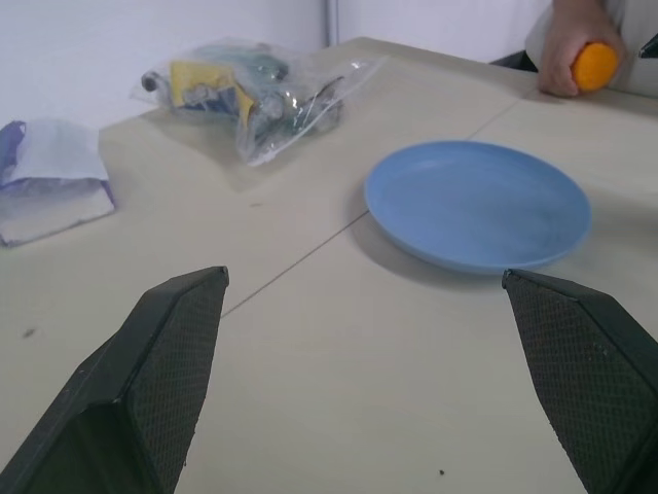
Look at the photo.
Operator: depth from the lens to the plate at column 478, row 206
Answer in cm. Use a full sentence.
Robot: Measured from the camera, the plate at column 478, row 206 is 37.0 cm away.
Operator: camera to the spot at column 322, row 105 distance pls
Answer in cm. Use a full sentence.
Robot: The camera is separated from the spot at column 322, row 105 by 47.7 cm.
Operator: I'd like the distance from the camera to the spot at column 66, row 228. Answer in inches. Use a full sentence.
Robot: The spot at column 66, row 228 has a depth from the camera of 15.2 in.
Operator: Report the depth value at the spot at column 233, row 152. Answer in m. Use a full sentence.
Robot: Seen from the camera, the spot at column 233, row 152 lies at a depth of 0.483 m.
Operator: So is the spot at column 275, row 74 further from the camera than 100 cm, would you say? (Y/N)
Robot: N
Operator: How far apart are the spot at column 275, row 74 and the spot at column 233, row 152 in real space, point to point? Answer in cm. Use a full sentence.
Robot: Between the spot at column 275, row 74 and the spot at column 233, row 152, the distance is 11.2 cm.
